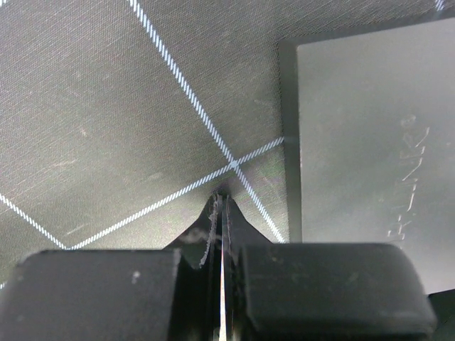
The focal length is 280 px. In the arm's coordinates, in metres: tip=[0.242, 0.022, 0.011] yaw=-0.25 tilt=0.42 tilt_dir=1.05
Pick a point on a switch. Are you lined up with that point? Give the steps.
Switch: pixel (370, 143)
Going straight down, the gripper lands at: (221, 201)
Offset right in the picture ≈ 0.060 m
Offset up in the picture ≈ 0.042 m
Picture right, in the arm's axes = (cos(yaw), sin(yaw)) = (cos(-0.25), sin(-0.25)) = (0.969, -0.247)
Picture up, in the arm's axes = (-sin(yaw), cos(yaw)) = (0.247, 0.969)
Move = offset right · picture right + offset up · picture up = 0.060 · (0.969, -0.247) + 0.042 · (0.247, 0.969) = (0.069, 0.026) m
Goal = tip + move = (0.242, 0.022) + (0.069, 0.026) = (0.311, 0.048) m
Distance to move = √(0.069² + 0.026²) = 0.074 m
Lined up (within 0.02 m)? 0.074 ≥ 0.02, so no
